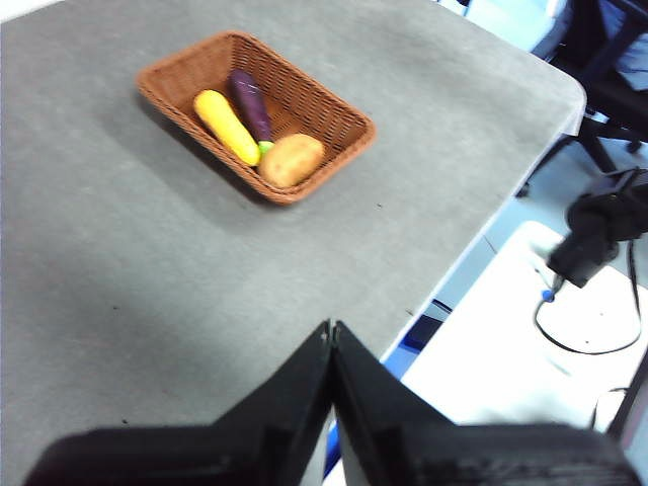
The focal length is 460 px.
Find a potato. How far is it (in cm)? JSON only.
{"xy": [296, 156], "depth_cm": 57.8}
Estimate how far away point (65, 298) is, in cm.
49.4
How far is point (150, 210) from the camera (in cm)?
56.9
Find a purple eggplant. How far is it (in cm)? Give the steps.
Position in the image: (246, 95)
Endpoints: (241, 115), (264, 104)
Size in pixels = sqrt((264 - 241)**2 + (115 - 104)**2) = 25 px
Real size ~ 3.6 cm
Distance = focal length * real size / size in pixels = 460 * 3.6 / 25 = 66.2 cm
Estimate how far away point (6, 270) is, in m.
0.502
